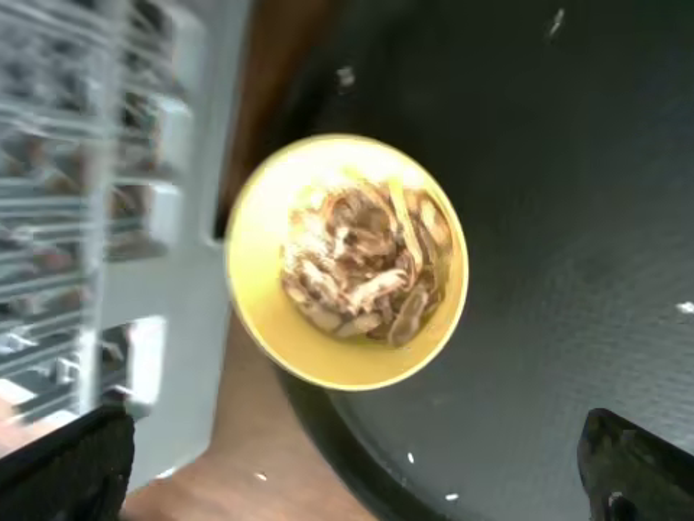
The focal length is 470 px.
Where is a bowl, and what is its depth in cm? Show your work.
Location: (349, 363)
Edges: (347, 135), (347, 390)
Span in pixels = 390 - 135 = 255 px
Real span ≈ 12.3 cm
Depth = focal length × real span / span in pixels = 470 × 12.3 / 255 = 22.7 cm
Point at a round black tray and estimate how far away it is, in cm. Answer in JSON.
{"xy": [606, 120], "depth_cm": 22.2}
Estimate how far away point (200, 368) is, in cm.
29.0
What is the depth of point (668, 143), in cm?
21.4
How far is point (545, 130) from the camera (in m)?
0.233
